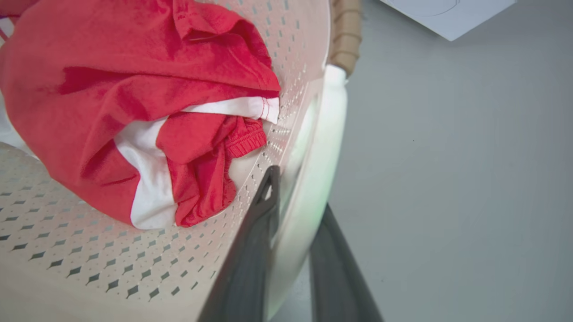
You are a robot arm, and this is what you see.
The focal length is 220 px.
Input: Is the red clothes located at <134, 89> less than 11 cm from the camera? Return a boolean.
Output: false
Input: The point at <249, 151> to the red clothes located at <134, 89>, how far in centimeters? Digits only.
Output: 10.0
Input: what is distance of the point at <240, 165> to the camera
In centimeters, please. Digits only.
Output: 21.3
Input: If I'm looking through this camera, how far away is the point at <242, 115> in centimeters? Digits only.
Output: 19.4
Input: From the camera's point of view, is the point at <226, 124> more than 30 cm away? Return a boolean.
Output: false
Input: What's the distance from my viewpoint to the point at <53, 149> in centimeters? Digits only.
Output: 15.6
